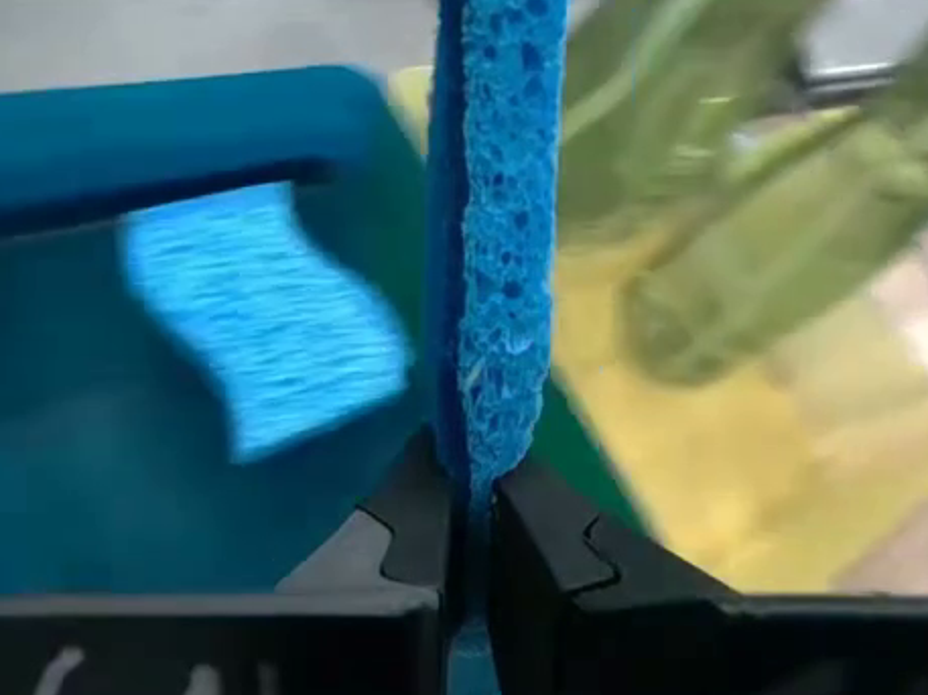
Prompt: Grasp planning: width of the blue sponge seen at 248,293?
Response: 6.7cm.

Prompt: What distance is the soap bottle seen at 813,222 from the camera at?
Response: 26.1cm.

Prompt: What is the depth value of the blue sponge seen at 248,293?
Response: 24.0cm.

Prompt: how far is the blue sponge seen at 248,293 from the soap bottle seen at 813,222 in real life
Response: 22.3cm.

